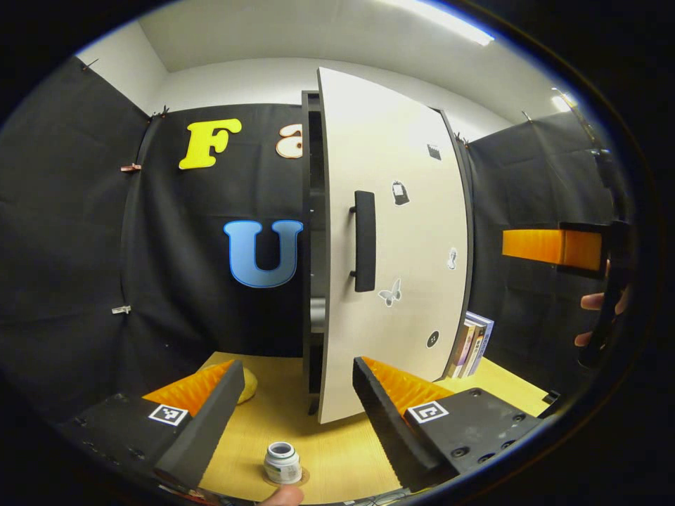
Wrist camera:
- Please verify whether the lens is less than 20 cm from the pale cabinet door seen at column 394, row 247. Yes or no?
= No.
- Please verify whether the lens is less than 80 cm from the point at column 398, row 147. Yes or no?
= Yes.
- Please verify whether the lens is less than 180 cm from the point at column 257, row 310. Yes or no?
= Yes.
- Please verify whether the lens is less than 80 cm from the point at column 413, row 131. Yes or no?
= Yes.
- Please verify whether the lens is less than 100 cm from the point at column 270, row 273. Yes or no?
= Yes.
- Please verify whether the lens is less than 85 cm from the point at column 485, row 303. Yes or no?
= No.
